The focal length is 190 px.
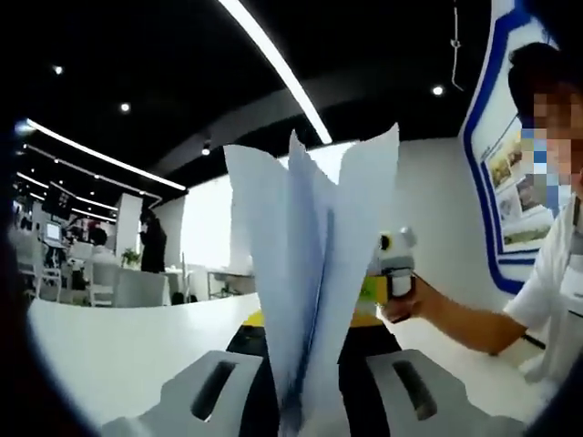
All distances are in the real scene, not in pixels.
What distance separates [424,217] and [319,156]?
1784 mm

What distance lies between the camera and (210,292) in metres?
2.928

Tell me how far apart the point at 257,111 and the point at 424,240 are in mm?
2676

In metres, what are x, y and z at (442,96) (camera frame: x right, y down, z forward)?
(1.788, -1.638, 1.716)

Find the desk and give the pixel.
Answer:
(118,347)

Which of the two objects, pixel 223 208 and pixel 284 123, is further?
pixel 223 208

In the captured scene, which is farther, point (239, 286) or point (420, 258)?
point (239, 286)

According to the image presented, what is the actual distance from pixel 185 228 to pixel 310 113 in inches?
147.85

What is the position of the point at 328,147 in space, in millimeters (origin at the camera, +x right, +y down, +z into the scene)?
(300, -1119, 2844)

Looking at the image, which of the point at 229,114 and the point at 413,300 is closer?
the point at 413,300

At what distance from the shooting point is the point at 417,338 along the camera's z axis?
0.393 m

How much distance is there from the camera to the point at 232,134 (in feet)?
8.407

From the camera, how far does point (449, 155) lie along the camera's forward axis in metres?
2.021

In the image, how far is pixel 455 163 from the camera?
1972 millimetres

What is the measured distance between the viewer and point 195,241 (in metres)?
3.571

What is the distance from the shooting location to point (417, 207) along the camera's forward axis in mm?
2138

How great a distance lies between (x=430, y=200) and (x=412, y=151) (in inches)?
29.19

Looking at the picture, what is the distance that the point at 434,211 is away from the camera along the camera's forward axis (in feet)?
6.668
